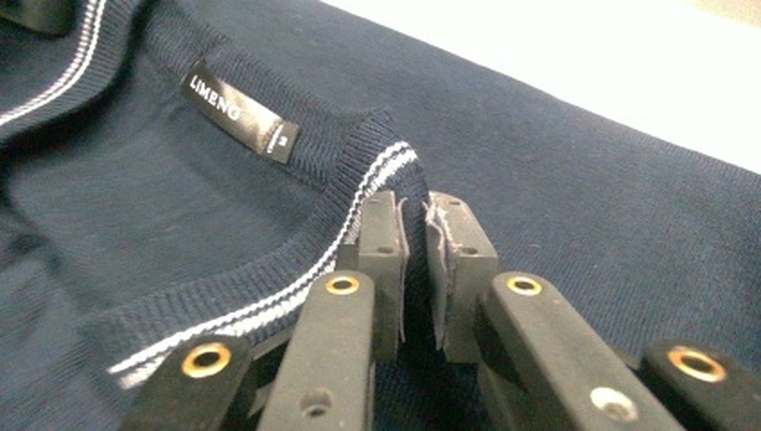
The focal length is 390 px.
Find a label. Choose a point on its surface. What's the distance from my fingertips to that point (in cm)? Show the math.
Where the fingertips would meet: at (410, 238), depth ≈ 11.2 cm
Label: at (268, 133), depth ≈ 15.2 cm
Ahead = object depth - fingertip depth = 15.2 - 11.2 = 4.0 cm
Right of the fingertips ≈ -5.2 cm
Down from the fingertips ≈ -3.8 cm
Distance = sqrt(ahead^2 + right^2 + down^2) = sqrt(4.0^2 + (-5.2)^2 + (-3.8)^2) = 7.6 cm
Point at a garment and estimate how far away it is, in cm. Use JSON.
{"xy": [173, 236], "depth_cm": 14.7}
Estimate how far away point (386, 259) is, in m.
0.077
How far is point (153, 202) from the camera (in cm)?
16.1
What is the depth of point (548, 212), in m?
0.165
